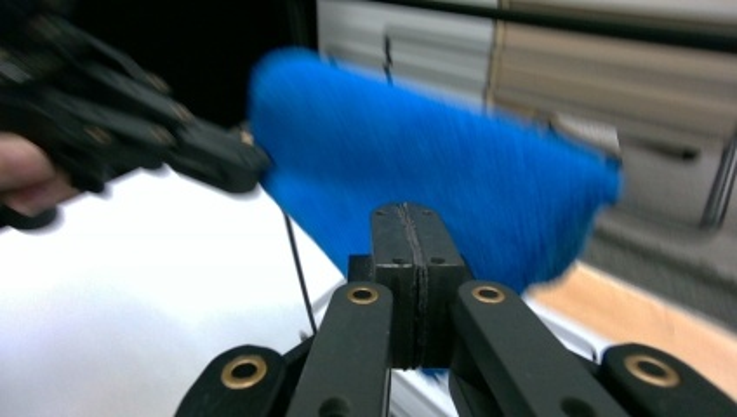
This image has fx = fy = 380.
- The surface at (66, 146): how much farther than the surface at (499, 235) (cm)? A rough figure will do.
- 2 cm
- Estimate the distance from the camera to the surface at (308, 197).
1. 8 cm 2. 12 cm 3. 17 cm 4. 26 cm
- 3. 17 cm
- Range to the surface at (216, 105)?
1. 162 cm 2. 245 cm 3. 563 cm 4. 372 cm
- 1. 162 cm
